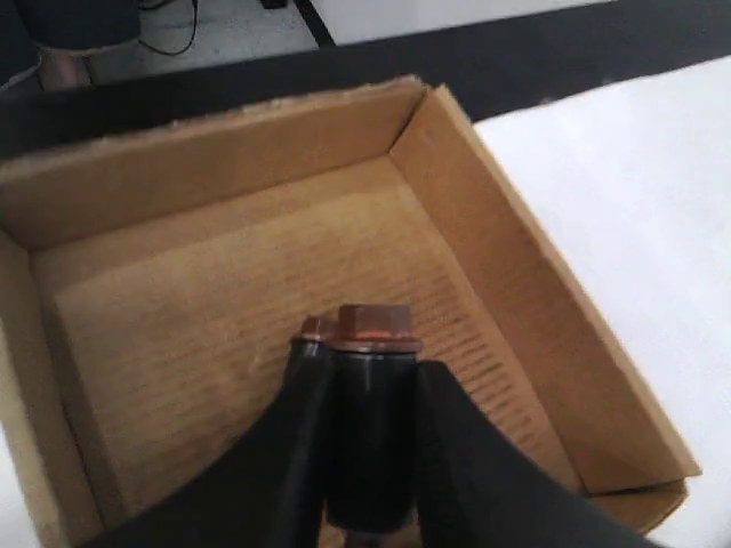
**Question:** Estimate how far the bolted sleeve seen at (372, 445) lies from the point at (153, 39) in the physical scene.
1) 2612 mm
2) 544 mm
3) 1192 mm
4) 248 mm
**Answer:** 3) 1192 mm

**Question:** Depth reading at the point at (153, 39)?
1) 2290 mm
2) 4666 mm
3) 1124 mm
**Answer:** 3) 1124 mm

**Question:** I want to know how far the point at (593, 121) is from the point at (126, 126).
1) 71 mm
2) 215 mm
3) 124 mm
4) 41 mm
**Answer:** 2) 215 mm

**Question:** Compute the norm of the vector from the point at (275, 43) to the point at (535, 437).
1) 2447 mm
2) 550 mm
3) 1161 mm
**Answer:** 3) 1161 mm

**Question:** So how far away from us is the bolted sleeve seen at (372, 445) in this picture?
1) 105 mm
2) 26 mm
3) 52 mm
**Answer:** 1) 105 mm

